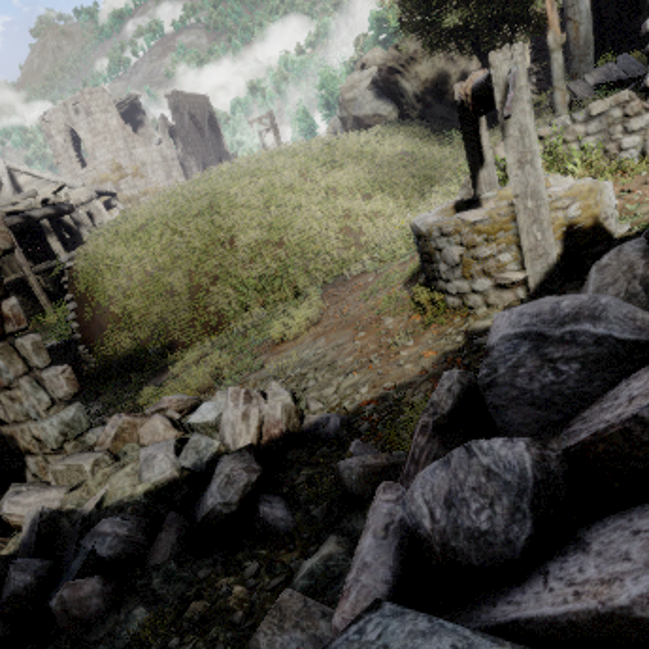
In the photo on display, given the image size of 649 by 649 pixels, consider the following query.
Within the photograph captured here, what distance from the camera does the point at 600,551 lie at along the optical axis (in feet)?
6.66

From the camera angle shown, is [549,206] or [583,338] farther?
[549,206]

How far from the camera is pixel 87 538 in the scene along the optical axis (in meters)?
4.57

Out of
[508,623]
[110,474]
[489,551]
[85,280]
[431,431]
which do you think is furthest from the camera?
[85,280]

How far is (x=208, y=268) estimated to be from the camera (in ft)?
43.2

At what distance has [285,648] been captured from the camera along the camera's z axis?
2.84 m

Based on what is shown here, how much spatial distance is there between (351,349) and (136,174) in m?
39.7

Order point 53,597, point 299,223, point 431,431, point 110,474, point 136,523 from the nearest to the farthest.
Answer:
point 431,431 < point 53,597 < point 136,523 < point 110,474 < point 299,223

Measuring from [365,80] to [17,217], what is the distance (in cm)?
1870

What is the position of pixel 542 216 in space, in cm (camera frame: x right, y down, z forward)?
(194, -94, 565)

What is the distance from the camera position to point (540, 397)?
113 inches

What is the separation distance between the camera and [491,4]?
19.0m

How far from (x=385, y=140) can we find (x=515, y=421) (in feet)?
50.6

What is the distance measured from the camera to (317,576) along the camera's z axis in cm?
348

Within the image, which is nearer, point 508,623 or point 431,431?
point 508,623

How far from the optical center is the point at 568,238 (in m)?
5.78

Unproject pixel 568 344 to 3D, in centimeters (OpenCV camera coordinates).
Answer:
(114, 11, 290)

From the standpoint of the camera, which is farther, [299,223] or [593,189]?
[299,223]

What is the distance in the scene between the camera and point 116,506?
508cm

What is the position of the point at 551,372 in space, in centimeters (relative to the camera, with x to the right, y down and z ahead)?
(106, 24, 286)

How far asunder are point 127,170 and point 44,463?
39.0 meters

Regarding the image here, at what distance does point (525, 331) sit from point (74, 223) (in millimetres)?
30351

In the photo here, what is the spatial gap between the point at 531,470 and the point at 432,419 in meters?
1.00
